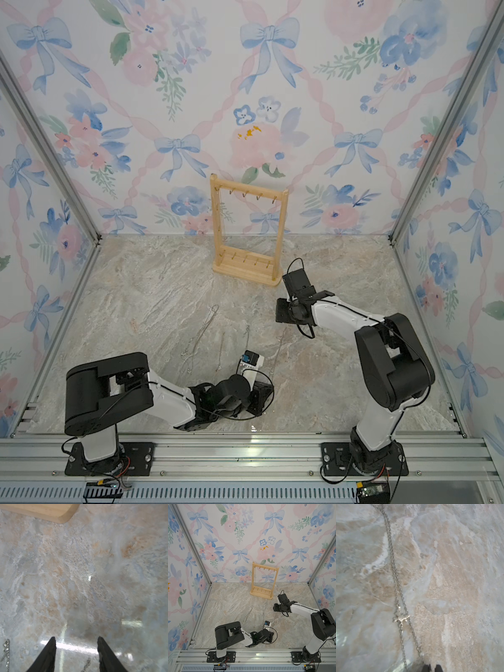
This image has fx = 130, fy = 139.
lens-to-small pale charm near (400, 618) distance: 10.3 cm
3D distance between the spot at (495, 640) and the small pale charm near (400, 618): 12.5 cm
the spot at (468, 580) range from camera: 16.6 cm
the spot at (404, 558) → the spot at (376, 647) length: 7.8 cm
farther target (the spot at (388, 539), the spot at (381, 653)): the spot at (388, 539)
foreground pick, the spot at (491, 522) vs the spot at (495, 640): the spot at (495, 640)
